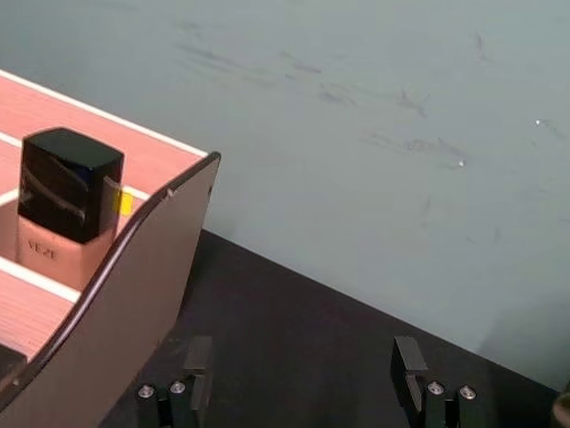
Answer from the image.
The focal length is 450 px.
I want to know how far the point at (57, 63) is from the camera. (Unit: millimetres)
Answer:
448 millimetres
the depth at the point at (502, 84)? (Unit: millimetres)
Answer:
341 millimetres
Do you think the point at (428, 211) or the point at (332, 404) is closer to the camera?
Answer:
The point at (332, 404)
The point at (40, 112) and the point at (51, 246): which of them is farther from the lens?
Answer:
The point at (40, 112)
What's the camera depth reading for the point at (533, 24)? (Unit: millimetres)
Answer:
321 millimetres
I'm wondering how far the point at (533, 24) is from the point at (40, 112). (Unit: millimetres)
Answer:
345 millimetres
